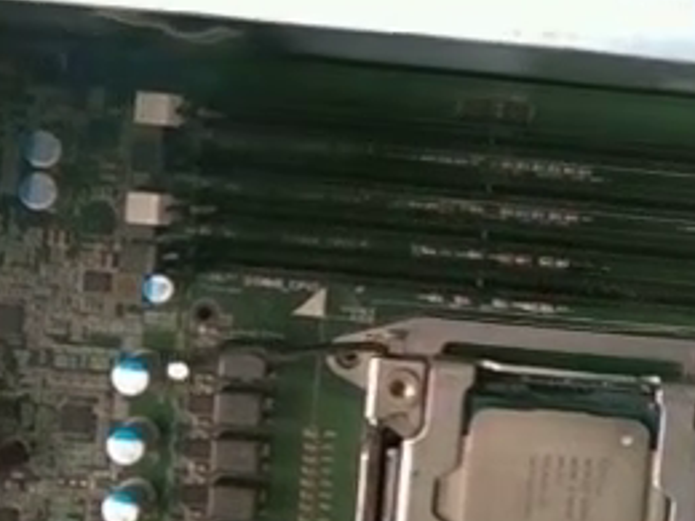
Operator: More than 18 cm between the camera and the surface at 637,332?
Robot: yes
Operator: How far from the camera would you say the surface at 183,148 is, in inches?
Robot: Estimated at 9.1 in.
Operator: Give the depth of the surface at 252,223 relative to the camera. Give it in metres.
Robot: About 0.238 m.
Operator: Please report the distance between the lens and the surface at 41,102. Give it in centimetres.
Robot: About 24.4 cm from the camera.
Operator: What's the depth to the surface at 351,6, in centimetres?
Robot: The camera is 8.4 cm from the surface at 351,6.
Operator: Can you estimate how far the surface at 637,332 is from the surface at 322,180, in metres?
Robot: About 0.077 m, straight-line.
